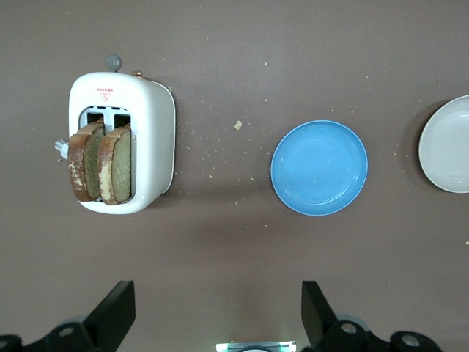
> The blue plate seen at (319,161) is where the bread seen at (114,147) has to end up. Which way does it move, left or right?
right
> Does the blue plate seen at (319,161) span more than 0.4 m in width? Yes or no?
no
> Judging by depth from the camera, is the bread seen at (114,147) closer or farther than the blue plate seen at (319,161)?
closer
